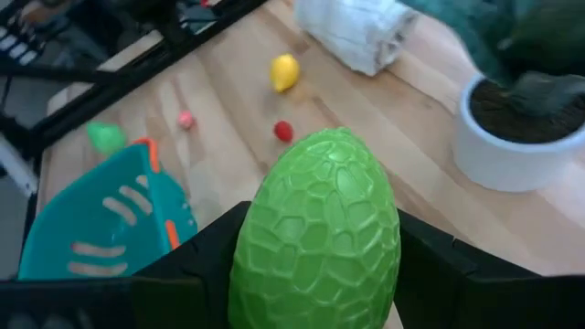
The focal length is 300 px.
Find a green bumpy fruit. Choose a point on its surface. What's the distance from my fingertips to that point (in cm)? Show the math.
Where the fingertips would meet: at (320, 215), depth ≈ 10.9 cm
Green bumpy fruit: at (317, 255), depth ≈ 6.7 cm
Ahead = object depth - fingertip depth = 6.7 - 10.9 = -4.2 cm
Right of the fingertips ≈ -0.5 cm
Down from the fingertips ≈ 0.2 cm
Straight-line distance = √(ahead² + right² + down²) = √((-4.2)² + (-0.5)² + 0.2²) = 4.2 cm
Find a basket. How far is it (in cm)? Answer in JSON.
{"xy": [116, 220], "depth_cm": 40.2}
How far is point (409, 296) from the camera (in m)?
0.08
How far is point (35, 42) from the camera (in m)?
1.42
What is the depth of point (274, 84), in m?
0.43
